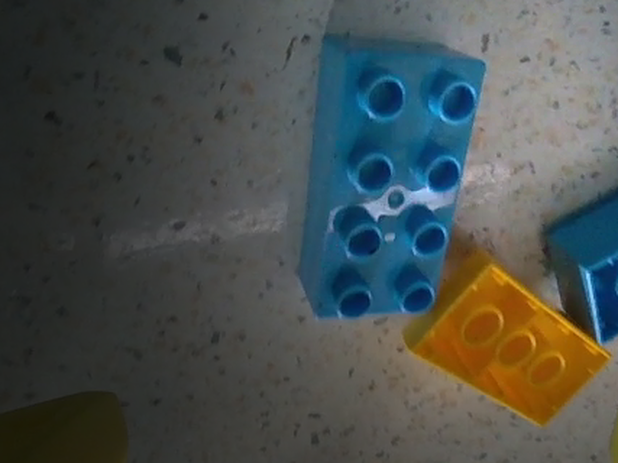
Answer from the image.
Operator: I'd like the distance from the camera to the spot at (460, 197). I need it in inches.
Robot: 6.0 in
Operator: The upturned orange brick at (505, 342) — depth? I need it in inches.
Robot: 6.0 in
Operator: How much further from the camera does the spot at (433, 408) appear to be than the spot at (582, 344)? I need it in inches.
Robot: 1.1 in
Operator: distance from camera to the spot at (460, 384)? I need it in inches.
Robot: 7.4 in
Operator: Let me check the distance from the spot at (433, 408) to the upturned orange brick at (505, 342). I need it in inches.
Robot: 1.9 in
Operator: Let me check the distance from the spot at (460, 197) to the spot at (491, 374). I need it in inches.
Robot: 2.0 in
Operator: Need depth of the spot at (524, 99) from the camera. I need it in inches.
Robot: 5.6 in
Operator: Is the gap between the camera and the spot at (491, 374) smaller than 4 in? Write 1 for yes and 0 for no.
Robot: 0
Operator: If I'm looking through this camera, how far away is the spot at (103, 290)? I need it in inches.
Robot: 5.6 in
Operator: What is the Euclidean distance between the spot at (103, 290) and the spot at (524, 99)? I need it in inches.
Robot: 4.6 in
